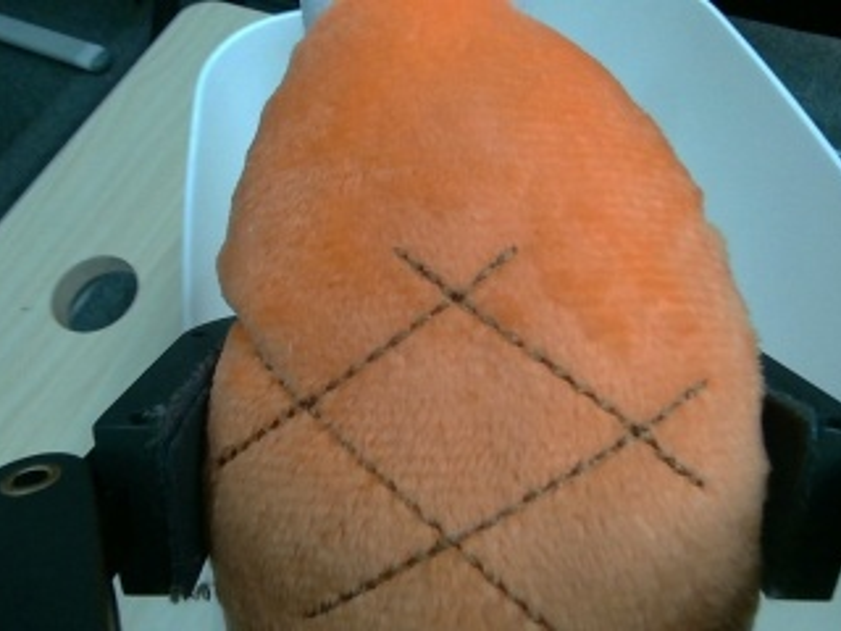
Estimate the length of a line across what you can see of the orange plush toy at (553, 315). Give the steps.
True size ≈ 6.0 cm
Endpoints: (240, 315), (745, 315)
Size in the image = 745 - 240 = 505 px
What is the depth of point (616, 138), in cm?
6.7
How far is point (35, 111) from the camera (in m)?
1.268
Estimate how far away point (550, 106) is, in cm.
6.7
